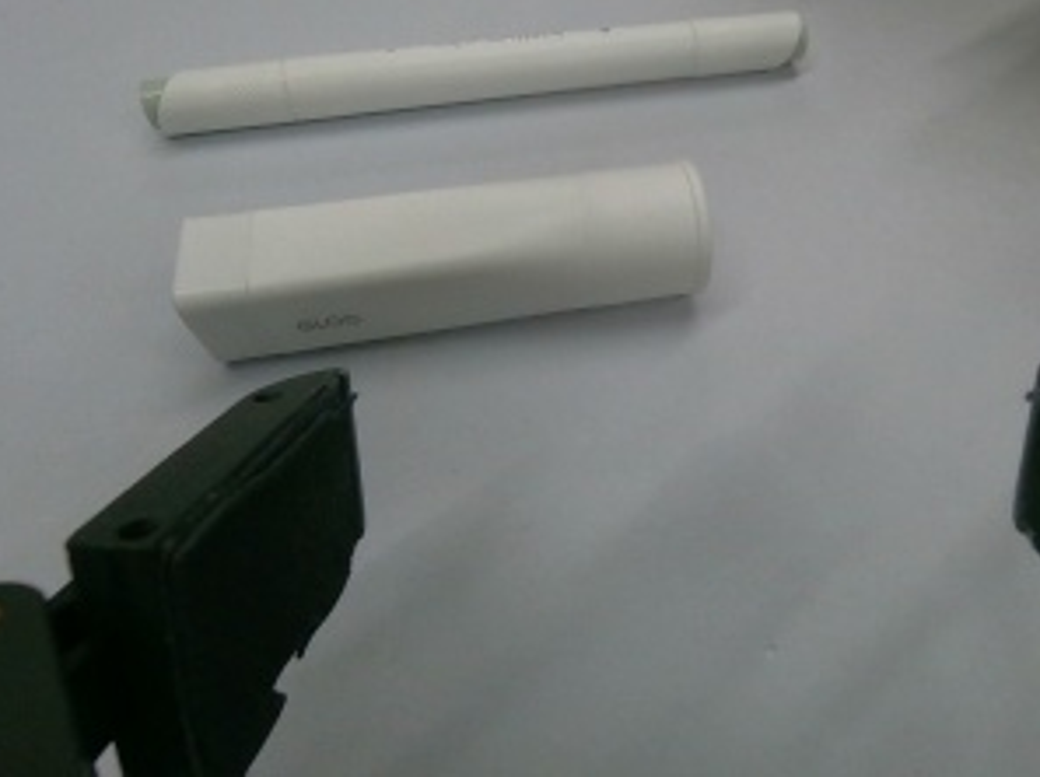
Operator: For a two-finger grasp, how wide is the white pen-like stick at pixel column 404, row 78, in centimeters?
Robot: Probably around 1.2 centimeters.
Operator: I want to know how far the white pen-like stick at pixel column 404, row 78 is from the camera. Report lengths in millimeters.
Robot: It's roughly 162 millimeters from the lens.
